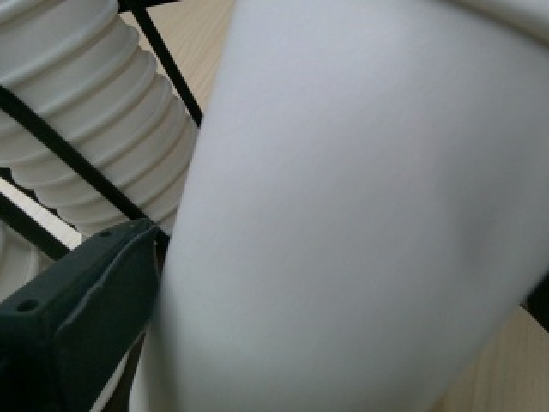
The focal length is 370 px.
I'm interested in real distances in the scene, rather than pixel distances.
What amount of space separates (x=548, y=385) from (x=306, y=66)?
0.494ft

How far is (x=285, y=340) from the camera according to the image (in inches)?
2.61

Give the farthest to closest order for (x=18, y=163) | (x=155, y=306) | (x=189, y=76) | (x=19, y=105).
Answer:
(x=189, y=76), (x=18, y=163), (x=19, y=105), (x=155, y=306)

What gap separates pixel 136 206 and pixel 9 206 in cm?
5.5

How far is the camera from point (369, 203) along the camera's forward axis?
60 mm

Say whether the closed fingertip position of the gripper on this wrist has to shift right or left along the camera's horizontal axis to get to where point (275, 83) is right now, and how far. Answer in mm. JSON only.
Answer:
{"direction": "left", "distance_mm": 17}

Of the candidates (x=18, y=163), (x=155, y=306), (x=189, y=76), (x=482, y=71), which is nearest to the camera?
(x=482, y=71)

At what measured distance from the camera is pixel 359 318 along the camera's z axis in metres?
0.06

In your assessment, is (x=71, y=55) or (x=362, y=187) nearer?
(x=362, y=187)

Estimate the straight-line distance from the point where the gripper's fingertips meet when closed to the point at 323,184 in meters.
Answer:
0.05

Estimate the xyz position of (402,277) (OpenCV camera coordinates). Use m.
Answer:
(0.022, 0.012, 0.061)

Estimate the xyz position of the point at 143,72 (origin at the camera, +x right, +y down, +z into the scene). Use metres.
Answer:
(-0.060, -0.061, 0.175)

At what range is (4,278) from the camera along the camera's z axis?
0.426 ft

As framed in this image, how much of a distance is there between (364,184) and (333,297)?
0.02m

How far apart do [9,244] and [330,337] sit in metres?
0.12

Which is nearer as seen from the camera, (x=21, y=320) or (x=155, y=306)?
(x=21, y=320)

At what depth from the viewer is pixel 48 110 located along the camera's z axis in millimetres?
146

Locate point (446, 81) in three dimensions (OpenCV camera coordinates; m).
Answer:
(0.026, -0.019, 0.054)

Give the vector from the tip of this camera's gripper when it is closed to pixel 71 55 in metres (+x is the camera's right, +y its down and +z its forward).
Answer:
(-0.094, -0.064, 0.032)

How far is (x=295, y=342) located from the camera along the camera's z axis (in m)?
0.07

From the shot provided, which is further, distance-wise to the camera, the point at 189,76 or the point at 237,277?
the point at 189,76

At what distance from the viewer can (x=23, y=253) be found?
0.14m

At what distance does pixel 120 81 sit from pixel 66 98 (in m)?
0.02

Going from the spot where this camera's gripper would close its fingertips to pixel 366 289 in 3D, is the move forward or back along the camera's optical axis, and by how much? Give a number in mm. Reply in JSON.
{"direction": "back", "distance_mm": 50}

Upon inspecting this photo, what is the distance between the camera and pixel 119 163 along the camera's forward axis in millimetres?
170

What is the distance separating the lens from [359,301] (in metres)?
0.06

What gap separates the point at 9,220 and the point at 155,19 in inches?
18.03
